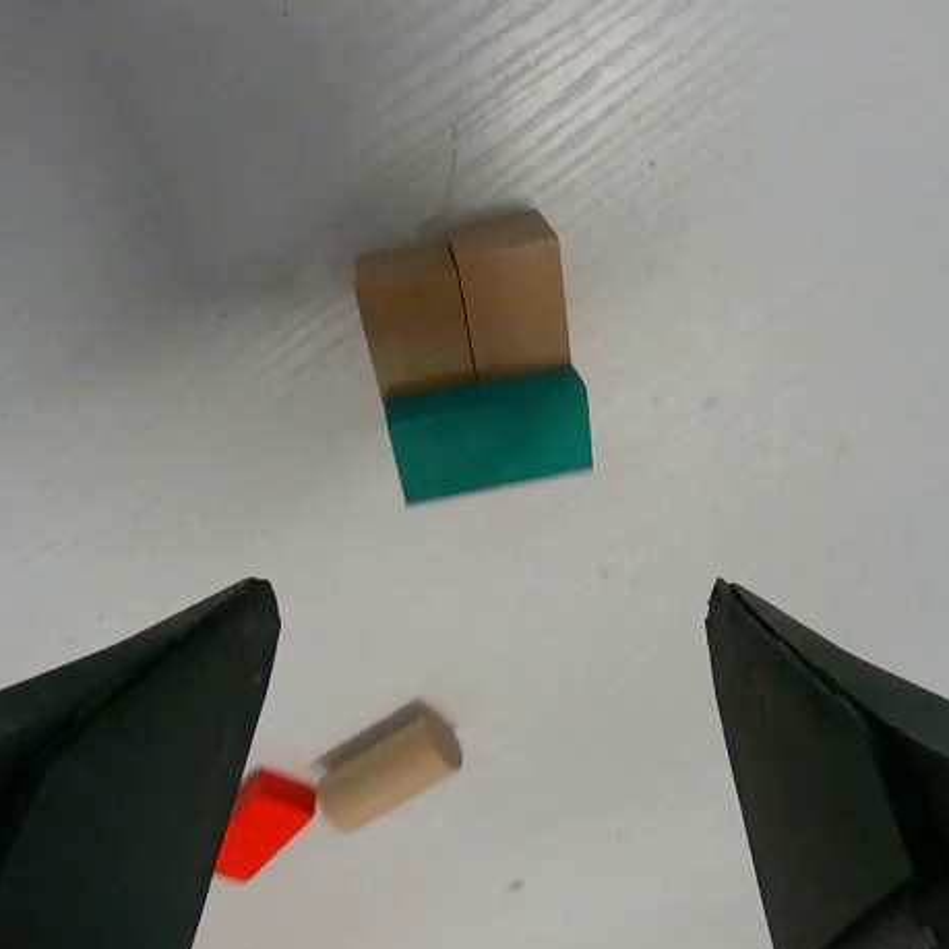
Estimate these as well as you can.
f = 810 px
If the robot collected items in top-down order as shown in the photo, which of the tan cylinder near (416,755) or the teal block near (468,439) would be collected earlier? the teal block
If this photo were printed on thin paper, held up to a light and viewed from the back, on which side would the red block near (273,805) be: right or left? right
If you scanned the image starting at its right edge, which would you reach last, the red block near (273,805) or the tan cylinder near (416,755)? the red block
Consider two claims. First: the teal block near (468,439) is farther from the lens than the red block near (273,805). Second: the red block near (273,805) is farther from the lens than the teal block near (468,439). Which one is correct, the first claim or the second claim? the second claim
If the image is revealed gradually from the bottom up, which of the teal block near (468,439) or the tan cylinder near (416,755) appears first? the tan cylinder
